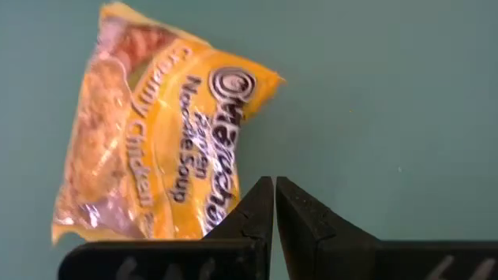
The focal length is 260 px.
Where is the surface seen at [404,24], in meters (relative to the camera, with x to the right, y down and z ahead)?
(0.118, -0.088, 0.193)

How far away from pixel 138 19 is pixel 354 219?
0.192m

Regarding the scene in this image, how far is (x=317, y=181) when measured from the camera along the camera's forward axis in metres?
0.183

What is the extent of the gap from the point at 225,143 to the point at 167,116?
0.034 m

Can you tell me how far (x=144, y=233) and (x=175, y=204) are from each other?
0.91 inches

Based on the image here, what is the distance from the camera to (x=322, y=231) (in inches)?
2.42

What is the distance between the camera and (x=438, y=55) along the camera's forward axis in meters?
0.194

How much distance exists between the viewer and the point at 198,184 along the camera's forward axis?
0.128m

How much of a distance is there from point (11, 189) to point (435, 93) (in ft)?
1.007

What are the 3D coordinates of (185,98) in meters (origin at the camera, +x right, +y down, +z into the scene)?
(-0.033, -0.021, 0.131)

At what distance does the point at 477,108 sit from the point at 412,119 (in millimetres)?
54

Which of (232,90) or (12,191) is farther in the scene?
(12,191)

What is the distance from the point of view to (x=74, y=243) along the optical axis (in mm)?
169

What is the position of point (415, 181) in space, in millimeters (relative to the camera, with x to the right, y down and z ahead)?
(125, 31, 189)

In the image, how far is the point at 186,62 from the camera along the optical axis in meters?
0.133

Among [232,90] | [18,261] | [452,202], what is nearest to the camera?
[232,90]

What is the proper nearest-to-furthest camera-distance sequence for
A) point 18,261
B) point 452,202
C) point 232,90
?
point 232,90 → point 18,261 → point 452,202

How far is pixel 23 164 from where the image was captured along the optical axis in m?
0.168

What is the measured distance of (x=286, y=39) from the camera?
18.5 centimetres

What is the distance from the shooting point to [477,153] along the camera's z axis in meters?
0.194

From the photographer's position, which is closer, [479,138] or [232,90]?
[232,90]
